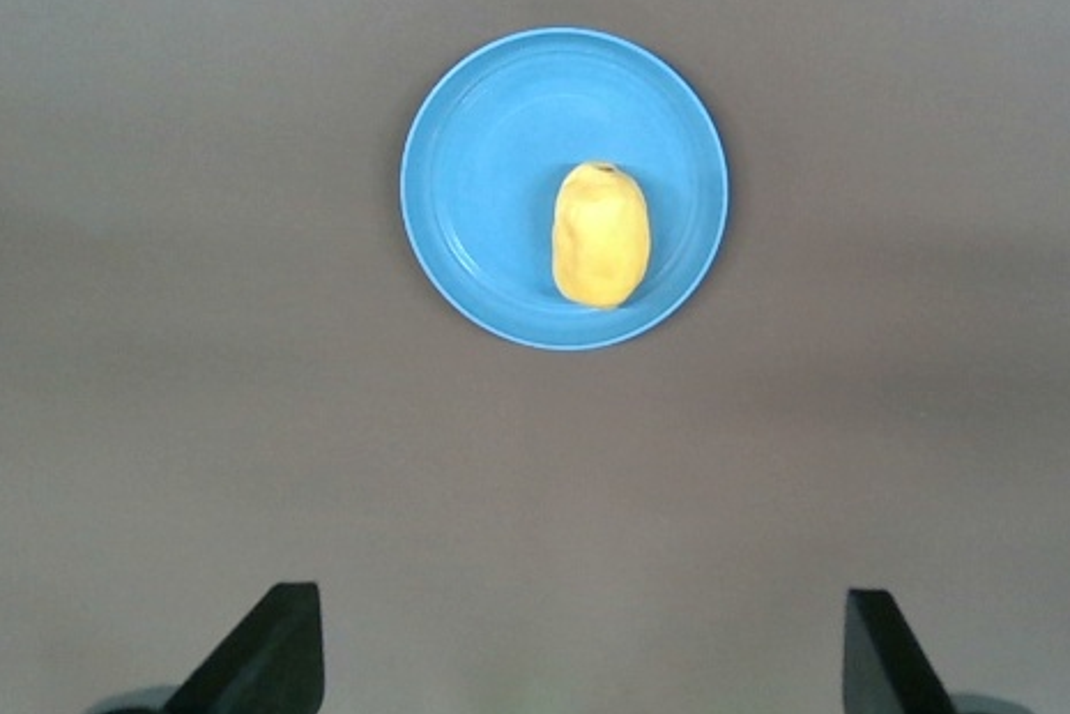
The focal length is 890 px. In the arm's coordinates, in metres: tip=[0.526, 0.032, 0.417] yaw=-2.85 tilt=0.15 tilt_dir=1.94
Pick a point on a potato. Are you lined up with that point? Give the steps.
Potato: at (601, 217)
Going straight down, the gripper lands at: (617, 223)
Offset right in the image ≈ -0.009 m
Offset up in the image ≈ 0.004 m
Image right, in the arm's axes = (cos(yaw), sin(yaw)) = (cos(-2.85), sin(-2.85)) = (-0.958, -0.287)
Image up, in the arm's axes = (-sin(yaw), cos(yaw)) = (0.287, -0.958)
Move = offset right · image right + offset up · image up = -0.009 · (-0.958, -0.287) + 0.004 · (0.287, -0.958) = (0.010, -0.001) m
New position = tip + move = (0.526, 0.032) + (0.010, -0.001) = (0.536, 0.031) m
Length of the move = √(0.010² + (-0.001)²) = 0.010 m
Lined up (within 0.02 m)? 0.010 < 0.02, so yes
